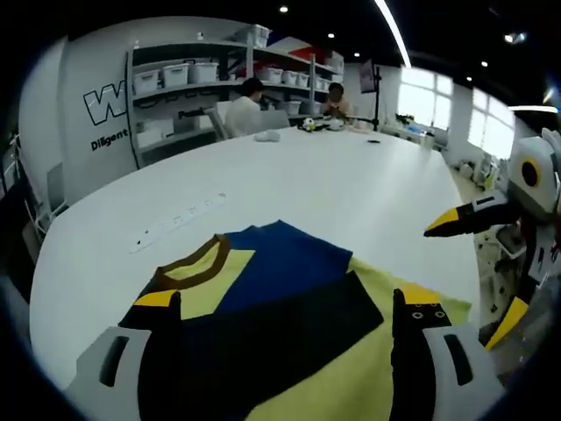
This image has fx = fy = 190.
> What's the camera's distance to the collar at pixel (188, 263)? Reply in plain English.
Maybe 25.0 centimetres.
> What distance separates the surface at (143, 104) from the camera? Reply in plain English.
I'd say 151.5 centimetres.
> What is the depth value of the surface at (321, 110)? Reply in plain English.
Roughly 352.8 centimetres.
